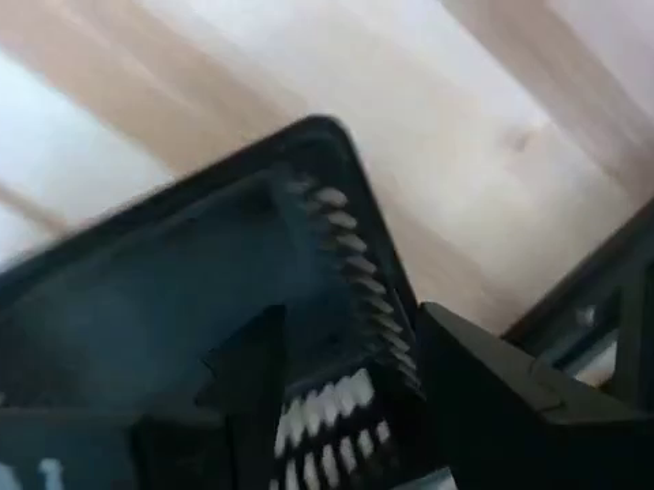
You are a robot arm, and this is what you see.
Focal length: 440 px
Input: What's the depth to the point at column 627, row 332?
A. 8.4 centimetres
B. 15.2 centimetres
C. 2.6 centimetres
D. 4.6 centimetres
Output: B
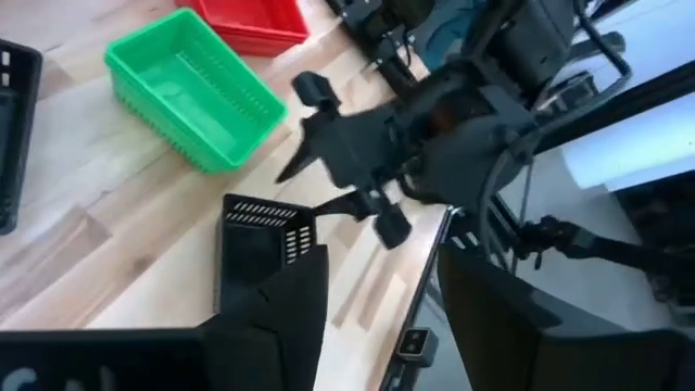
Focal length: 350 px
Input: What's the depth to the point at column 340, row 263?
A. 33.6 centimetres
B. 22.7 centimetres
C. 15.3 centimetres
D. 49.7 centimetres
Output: D
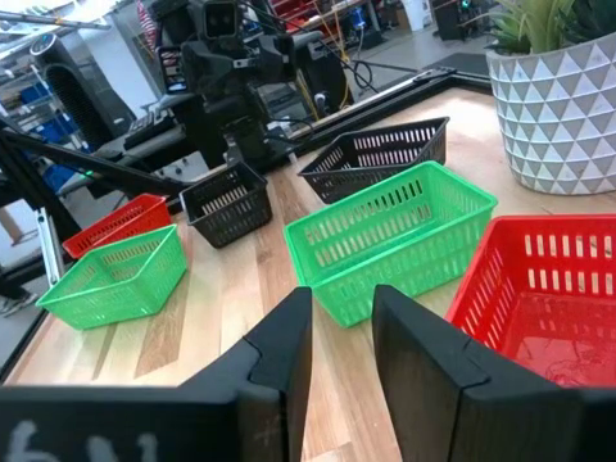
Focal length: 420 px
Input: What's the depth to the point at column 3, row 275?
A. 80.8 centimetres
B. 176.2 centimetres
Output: A
